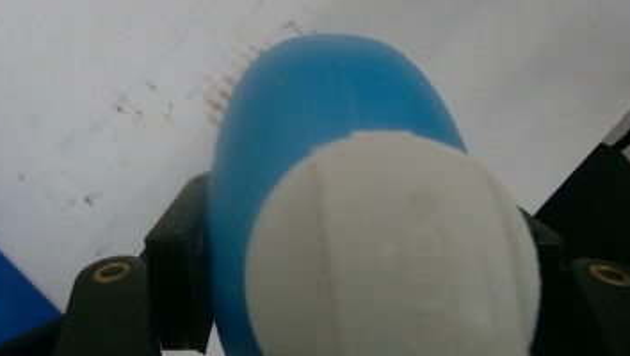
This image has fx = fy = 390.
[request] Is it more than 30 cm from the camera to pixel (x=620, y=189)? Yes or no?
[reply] Yes.
